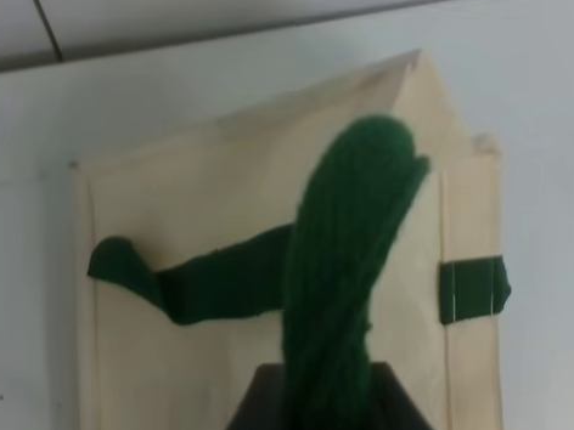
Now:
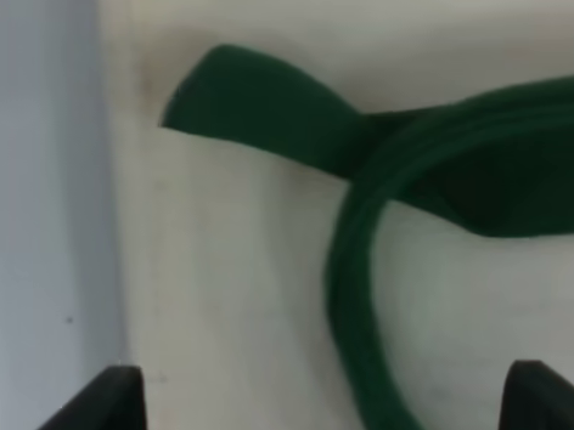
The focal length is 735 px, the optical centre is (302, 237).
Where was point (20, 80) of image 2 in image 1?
[31, 270]
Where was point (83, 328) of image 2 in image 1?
[55, 411]
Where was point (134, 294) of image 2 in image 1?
[88, 387]
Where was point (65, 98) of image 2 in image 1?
[56, 279]
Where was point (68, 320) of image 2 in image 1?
[47, 406]
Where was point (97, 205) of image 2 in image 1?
[70, 337]
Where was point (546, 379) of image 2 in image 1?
on the gripper
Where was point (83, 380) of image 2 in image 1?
on the gripper
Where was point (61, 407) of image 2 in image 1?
on the gripper
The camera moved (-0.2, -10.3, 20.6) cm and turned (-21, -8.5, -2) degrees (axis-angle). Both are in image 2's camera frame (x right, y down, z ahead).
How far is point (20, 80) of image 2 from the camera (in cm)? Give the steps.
Match in image 1: (31, 270)
Lens distortion: small
Corrected for the turn = (31, 270) rotated by (21, 8.5, 2) degrees = (143, -12)
Shift in x = 143 - 20 = 123 px
Pixels from centre = 143 - 302 = -159 px
Depth = (focal length * move right - pixels from centre * move ahead) / shift = (735 * (-0.2) - (-159) * 20.6) / 123 = (-147 - (-3275.4)) / 123 = 3128.4 / 123 = 25.4 cm
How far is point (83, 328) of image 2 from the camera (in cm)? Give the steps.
Match in image 1: (55, 411)
Lens distortion: small
Corrected for the turn = (55, 411) rotated by (21, 8.5, 2) degrees = (174, 130)
Shift in y = 130 - 328 = -198 px
Pixels from centre = 130 - 237 = -107 px
Depth = (focal length * move down - pixels from centre * move ahead) / shift = (735 * (-10.3) - (-107) * 20.6) / (-198) = (-7570.5 - (-2204.2)) / (-198) = -5366.3 / (-198) = 27.1 cm
